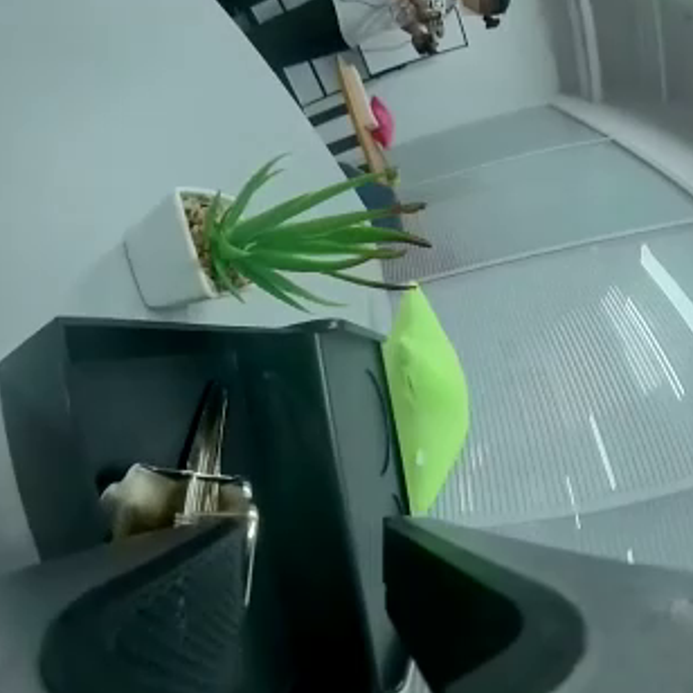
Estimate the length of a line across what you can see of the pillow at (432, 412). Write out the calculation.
Actual size ~ 31.4 cm
Opposite edges: (410, 290), (445, 482)
Apparent size = sqrt((445 - 410)**2 + (482 - 290)**2) = 195 px
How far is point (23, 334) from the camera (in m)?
0.098
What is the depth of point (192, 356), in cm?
16.2
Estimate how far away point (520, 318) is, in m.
1.110
